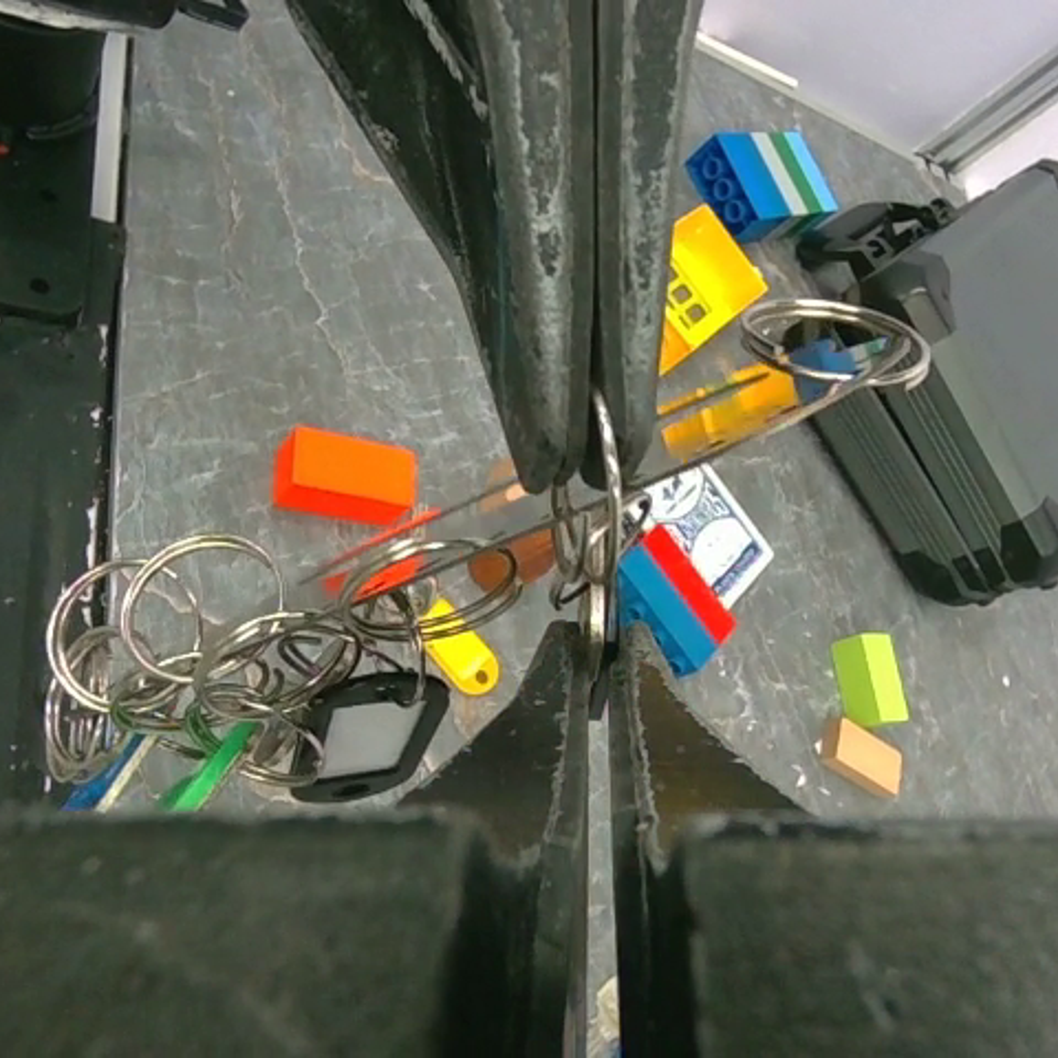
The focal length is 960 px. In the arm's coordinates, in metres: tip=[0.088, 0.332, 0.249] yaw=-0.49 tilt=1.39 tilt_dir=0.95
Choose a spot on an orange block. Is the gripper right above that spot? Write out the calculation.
Orange block: at (340, 474)
Going straight down, the gripper lands at: (199, 831)
Offset right in the picture ≈ 0.022 m
Offset up in the picture ≈ 0.134 m
Picture right, in the arm's axes = (cos(yaw), sin(yaw)) = (cos(-0.49), sin(-0.49)) = (0.882, -0.471)
Picture up, in the arm's axes = (-sin(yaw), cos(yaw)) = (0.471, 0.882)
Move = offset right * picture right + offset up * picture up = 0.022 * (0.882, -0.471) + 0.134 * (0.471, 0.882) = (0.083, 0.108) m
New position = tip + move = (0.088, 0.332) + (0.083, 0.108) = (0.171, 0.440) m
Distance to move = sqrt(0.083^2 + 0.108^2) = 0.136 m
Lined up (within 0.02 m)? 0.136 >= 0.02, so no
